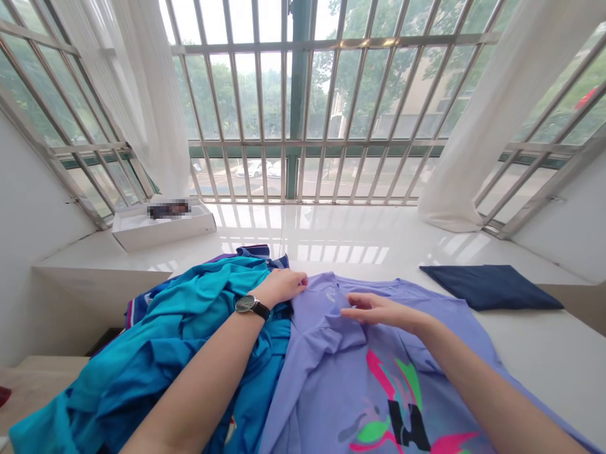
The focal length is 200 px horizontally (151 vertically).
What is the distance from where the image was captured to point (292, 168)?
1.082 metres

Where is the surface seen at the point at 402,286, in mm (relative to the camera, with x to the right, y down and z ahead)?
(236, 189, 510)

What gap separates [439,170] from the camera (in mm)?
950

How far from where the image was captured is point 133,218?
76.8 centimetres

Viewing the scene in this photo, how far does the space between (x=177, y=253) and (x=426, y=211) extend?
1146mm

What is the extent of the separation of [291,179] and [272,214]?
0.309 meters

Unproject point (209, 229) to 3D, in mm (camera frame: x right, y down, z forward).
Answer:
(-419, 15, 822)

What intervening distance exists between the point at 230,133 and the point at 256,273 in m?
0.892

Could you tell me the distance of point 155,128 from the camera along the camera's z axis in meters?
0.733

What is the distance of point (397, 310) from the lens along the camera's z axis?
0.337m

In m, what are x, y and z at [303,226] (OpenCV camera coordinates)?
(-0.006, -0.008, 1.319)

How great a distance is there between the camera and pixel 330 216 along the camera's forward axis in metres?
1.255

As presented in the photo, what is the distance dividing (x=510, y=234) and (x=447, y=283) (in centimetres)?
60.1

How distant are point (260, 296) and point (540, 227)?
1029 mm

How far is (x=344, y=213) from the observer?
1.254 m

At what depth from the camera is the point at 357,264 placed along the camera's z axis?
156.4cm

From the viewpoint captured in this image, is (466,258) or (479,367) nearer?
(479,367)

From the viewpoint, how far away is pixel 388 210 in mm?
1226

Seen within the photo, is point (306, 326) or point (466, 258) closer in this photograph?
point (306, 326)

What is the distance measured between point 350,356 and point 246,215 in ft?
3.537
